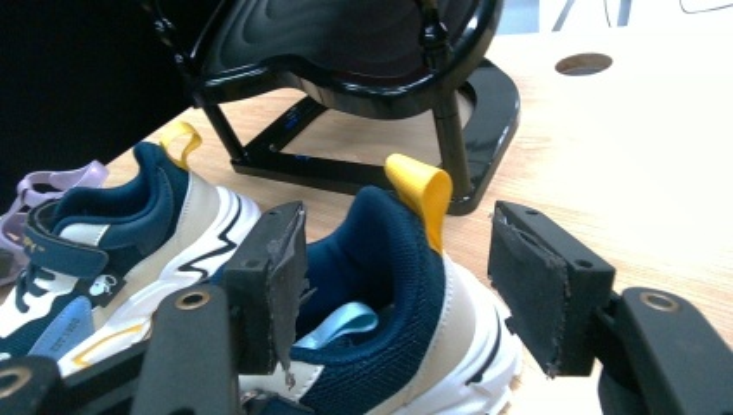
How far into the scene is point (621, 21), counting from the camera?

around 1406 millimeters

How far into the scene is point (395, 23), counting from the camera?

around 242 millimeters

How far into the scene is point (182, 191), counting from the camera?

around 255 millimeters

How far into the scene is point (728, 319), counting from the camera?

around 171 millimeters

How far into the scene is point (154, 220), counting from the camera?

around 241 millimeters

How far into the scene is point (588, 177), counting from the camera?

around 258 millimeters

